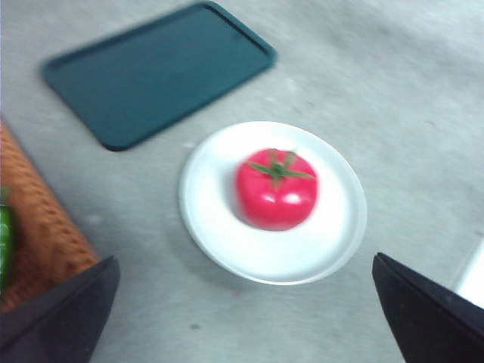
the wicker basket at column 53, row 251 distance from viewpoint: 0.254 m.
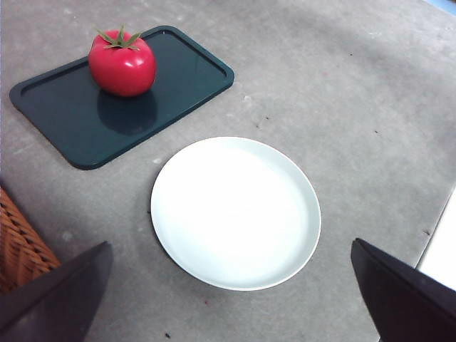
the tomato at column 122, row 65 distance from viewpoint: 0.390 m.
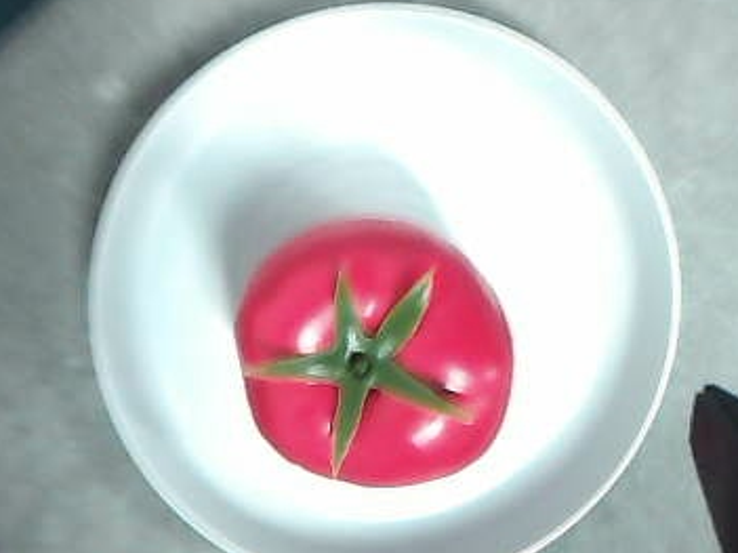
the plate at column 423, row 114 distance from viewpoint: 0.306 m.
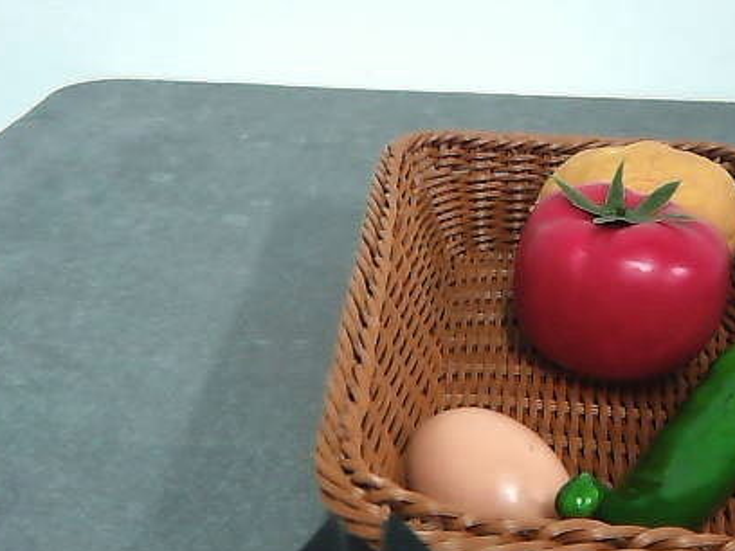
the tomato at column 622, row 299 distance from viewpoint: 0.297 m.
